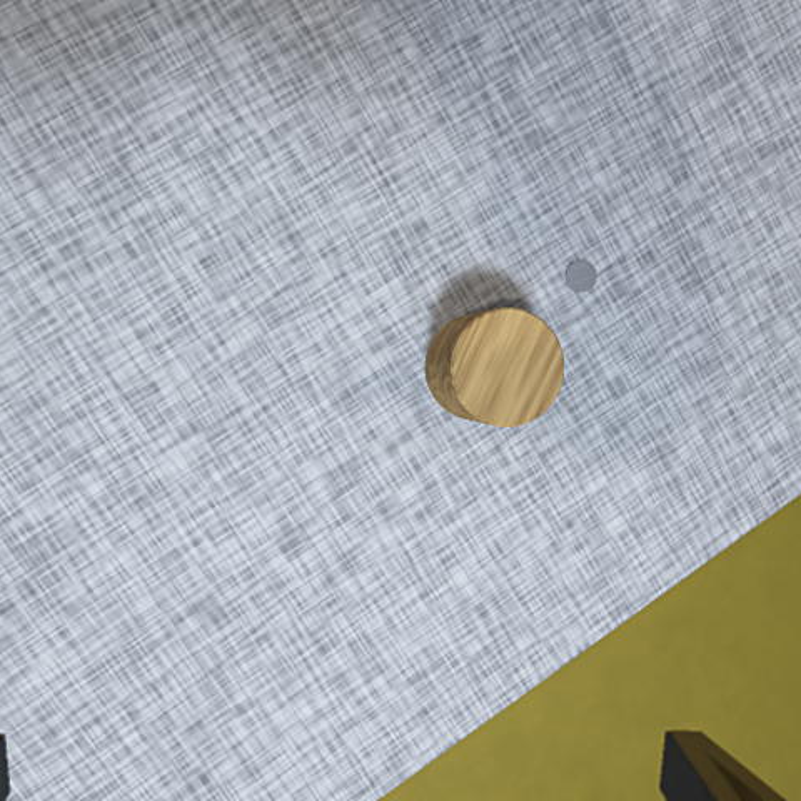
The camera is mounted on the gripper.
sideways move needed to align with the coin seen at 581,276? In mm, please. 135 mm to the right.
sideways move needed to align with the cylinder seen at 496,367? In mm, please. 76 mm to the right.
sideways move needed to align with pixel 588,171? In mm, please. 139 mm to the right.
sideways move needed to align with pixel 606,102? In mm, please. 150 mm to the right.
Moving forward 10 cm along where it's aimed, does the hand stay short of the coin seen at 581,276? Yes.
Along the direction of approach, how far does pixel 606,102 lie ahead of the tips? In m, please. Around 0.349 m.
